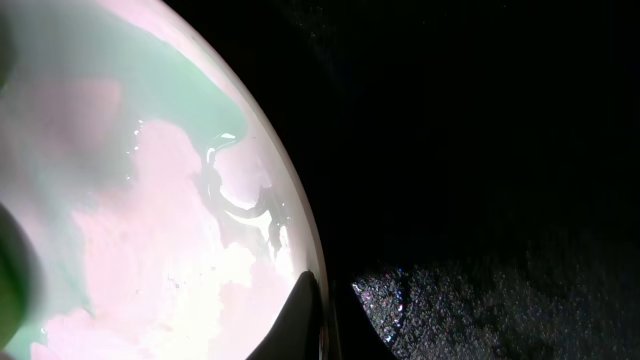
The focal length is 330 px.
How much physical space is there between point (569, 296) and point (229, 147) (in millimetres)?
105

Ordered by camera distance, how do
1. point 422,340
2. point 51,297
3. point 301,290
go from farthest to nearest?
point 51,297, point 422,340, point 301,290

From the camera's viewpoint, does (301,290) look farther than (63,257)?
No

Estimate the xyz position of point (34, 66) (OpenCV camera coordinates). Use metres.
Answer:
(-0.089, -0.035, 0.101)

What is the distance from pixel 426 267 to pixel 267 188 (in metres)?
0.053

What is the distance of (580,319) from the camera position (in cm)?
9.1

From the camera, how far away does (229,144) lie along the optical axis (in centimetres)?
9.5

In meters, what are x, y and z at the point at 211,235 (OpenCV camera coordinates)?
(-0.034, 0.018, 0.104)

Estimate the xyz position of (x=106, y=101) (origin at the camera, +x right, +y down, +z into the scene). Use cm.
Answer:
(-6.5, -2.4, 9.9)

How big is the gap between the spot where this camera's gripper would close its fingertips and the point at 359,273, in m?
0.016

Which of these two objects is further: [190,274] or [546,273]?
[190,274]

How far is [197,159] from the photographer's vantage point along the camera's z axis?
9.8 cm

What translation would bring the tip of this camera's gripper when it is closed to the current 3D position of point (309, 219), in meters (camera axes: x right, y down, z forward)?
(-0.002, -0.023, 0.002)

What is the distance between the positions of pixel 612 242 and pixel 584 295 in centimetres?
1.7

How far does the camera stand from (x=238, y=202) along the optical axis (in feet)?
0.325

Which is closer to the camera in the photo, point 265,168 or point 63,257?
point 265,168

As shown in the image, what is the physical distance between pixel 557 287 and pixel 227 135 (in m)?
0.103

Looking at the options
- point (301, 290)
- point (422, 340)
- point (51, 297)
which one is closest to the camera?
point (301, 290)

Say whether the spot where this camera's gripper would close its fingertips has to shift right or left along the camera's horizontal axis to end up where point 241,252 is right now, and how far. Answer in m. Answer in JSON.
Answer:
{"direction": "left", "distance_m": 0.024}

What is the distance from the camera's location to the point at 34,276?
0.126 metres

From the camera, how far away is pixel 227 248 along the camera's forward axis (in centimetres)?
10.4

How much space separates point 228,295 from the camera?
0.108 metres

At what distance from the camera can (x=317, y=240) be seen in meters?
0.096

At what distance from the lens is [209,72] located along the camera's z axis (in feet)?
0.297

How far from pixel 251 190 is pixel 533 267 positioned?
83 millimetres

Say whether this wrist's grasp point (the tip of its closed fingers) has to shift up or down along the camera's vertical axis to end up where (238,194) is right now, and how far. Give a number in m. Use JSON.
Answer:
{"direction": "up", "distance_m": 0.030}

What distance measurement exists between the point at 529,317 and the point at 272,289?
0.253ft
